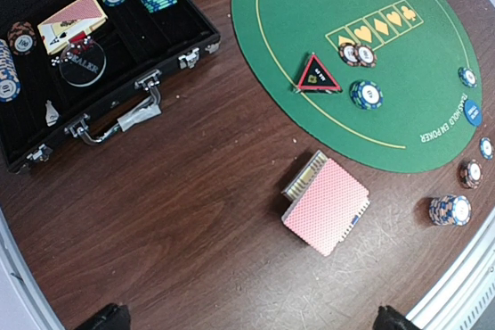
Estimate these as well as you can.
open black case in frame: yes
